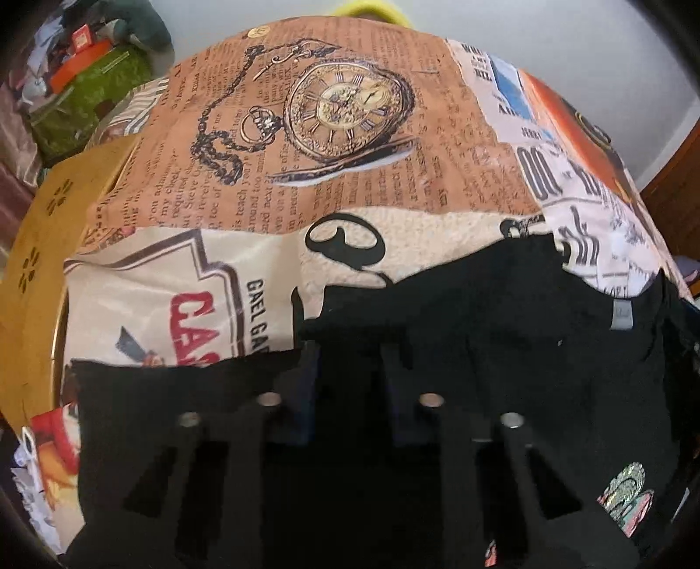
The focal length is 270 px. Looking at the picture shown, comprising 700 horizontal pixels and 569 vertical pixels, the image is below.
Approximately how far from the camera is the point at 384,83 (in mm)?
210

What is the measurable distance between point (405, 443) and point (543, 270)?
0.429 feet

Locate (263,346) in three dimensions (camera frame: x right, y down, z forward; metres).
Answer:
(-0.056, 0.041, 0.163)

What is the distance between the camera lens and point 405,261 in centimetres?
14.7

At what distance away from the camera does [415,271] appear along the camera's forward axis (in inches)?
5.55

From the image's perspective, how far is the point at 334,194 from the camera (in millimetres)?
195

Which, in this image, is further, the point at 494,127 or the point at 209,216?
the point at 494,127

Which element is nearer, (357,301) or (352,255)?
(357,301)

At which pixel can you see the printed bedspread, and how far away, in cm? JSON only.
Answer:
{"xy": [341, 175], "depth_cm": 20.6}

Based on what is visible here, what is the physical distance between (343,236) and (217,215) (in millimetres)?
105

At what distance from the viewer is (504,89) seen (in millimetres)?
247

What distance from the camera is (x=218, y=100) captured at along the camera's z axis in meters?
0.22

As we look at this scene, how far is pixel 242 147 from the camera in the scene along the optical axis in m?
0.21

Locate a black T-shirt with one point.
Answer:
(524, 342)

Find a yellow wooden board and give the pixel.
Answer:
(38, 245)

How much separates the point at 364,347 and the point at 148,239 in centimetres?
18.5

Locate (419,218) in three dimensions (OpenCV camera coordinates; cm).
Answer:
(4.5, -4.2, 16.8)

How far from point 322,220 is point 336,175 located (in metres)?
0.05

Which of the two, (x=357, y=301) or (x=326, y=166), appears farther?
(x=326, y=166)

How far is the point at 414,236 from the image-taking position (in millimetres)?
158
